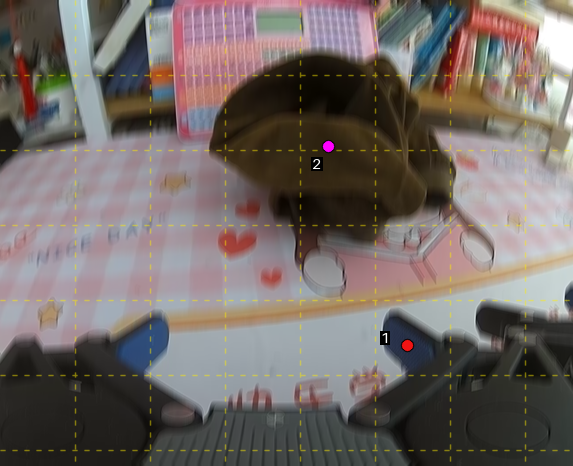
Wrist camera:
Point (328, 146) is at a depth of 23 cm.
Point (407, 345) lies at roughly 11 cm from the camera.
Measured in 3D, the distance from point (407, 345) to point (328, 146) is 15 cm.
